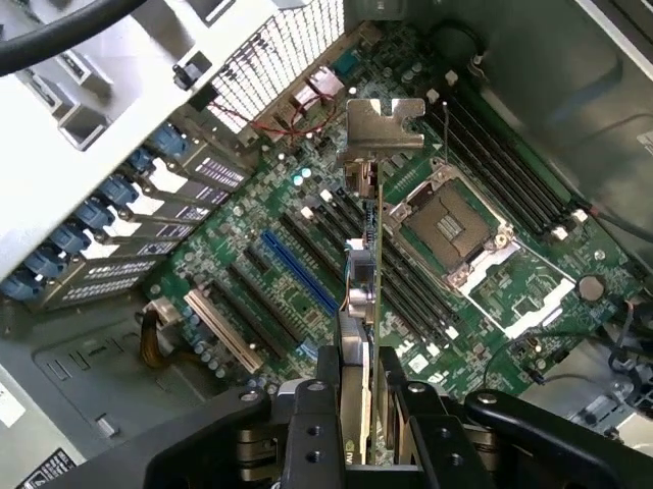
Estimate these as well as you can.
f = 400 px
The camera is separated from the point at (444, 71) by 32.5 centimetres.
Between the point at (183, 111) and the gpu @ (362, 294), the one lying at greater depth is the point at (183, 111).
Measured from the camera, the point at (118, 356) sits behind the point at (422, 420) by 18.8 centimetres.
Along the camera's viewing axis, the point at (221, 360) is 34.4 centimetres out.
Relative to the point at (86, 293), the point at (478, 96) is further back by 5.0 centimetres.
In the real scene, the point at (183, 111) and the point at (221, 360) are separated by 21.0 centimetres, point to point.
